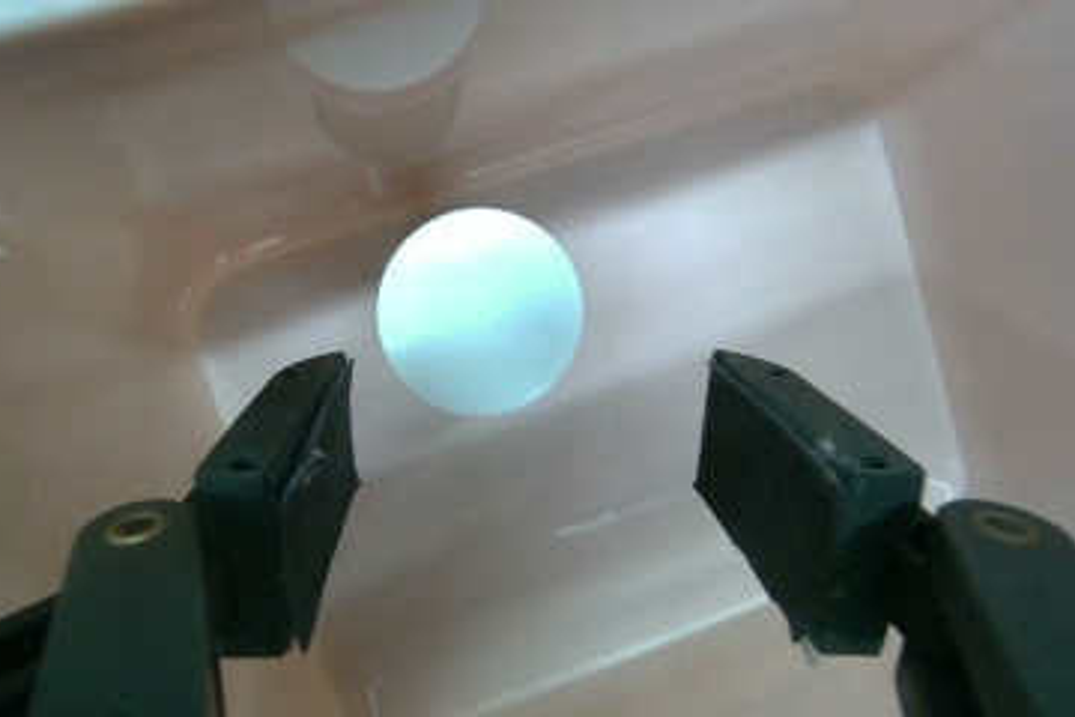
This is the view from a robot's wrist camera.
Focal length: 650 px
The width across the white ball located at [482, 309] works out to 40 mm.
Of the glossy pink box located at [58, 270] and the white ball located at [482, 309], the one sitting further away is the glossy pink box.
